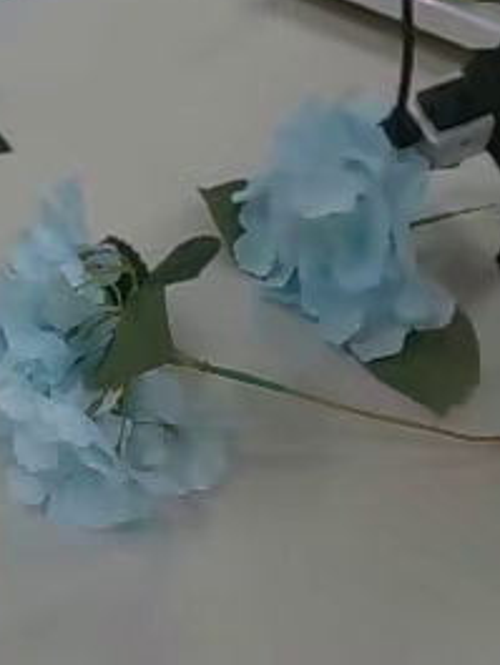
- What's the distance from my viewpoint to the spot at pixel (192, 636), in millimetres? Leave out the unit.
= 424
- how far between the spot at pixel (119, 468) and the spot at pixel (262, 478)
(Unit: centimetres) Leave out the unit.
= 9.8
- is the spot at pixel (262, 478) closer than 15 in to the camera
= No.
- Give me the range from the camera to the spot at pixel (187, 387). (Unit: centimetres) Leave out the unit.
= 53.3
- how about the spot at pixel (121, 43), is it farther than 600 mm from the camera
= Yes.
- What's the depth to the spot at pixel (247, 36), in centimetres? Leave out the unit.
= 81.3
